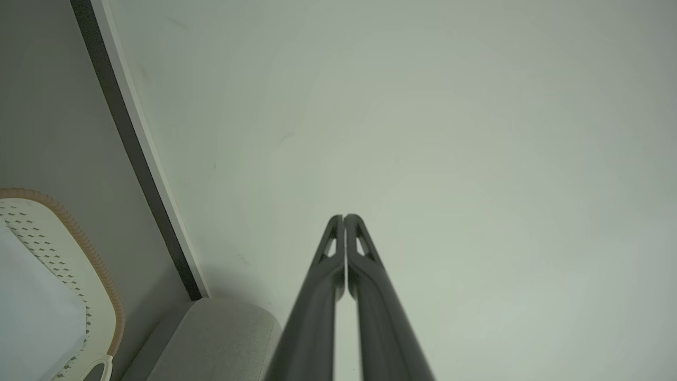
The camera depth at the point at [186, 21] is 44.9 centimetres.
The camera depth at the point at [118, 244] is 56.5 centimetres.
The camera depth at the point at [73, 298] is 37.7 centimetres.
The camera depth at the point at [577, 14] is 42.2 centimetres.
The camera depth at the point at [616, 200] is 59.9 centimetres.
The camera depth at the point at [578, 252] is 68.6 centimetres.
